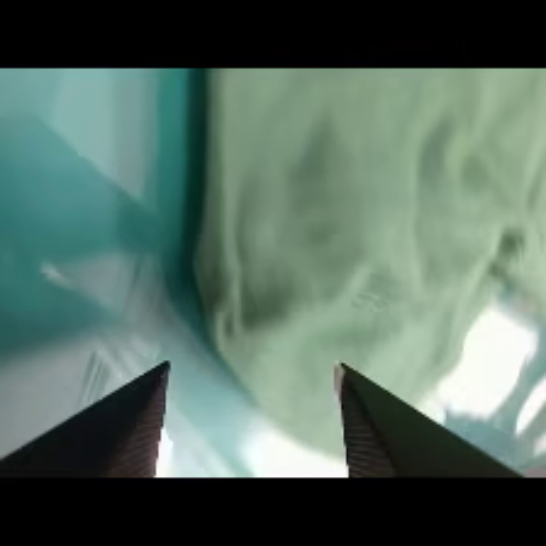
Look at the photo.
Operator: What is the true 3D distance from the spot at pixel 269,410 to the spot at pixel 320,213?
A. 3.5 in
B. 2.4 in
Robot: A
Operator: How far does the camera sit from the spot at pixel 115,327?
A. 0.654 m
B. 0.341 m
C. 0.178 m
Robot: C
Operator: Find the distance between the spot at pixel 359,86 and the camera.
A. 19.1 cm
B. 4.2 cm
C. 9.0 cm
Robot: A
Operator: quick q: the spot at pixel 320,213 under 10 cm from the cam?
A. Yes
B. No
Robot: B
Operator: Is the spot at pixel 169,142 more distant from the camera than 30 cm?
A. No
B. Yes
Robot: A
